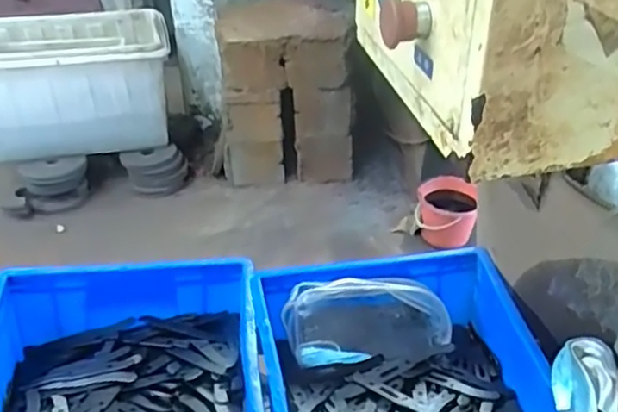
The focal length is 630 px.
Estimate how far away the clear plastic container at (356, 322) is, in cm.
79.5
